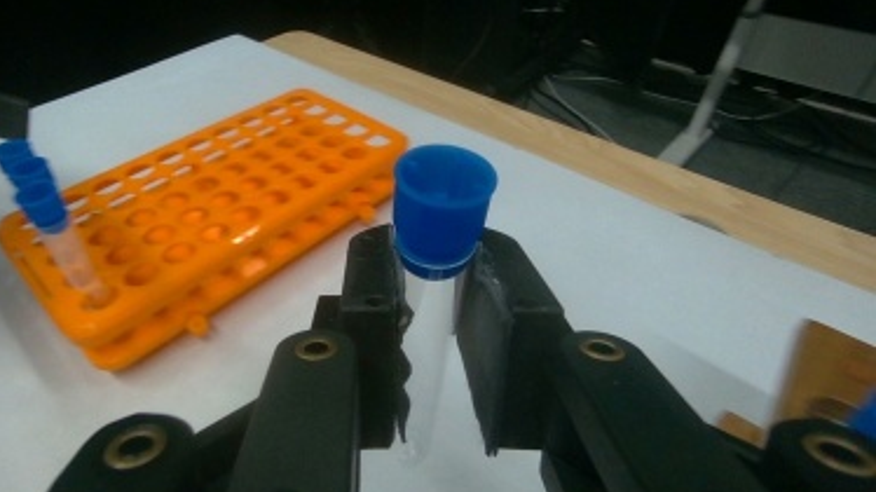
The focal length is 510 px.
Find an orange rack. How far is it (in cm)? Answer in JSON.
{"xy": [202, 214], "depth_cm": 30.7}
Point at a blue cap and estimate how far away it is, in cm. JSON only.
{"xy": [446, 179], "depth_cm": 7.6}
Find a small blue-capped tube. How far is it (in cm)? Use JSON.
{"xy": [38, 202], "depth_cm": 20.4}
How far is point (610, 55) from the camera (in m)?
1.743
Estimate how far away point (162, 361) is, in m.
0.283
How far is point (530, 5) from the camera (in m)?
1.673
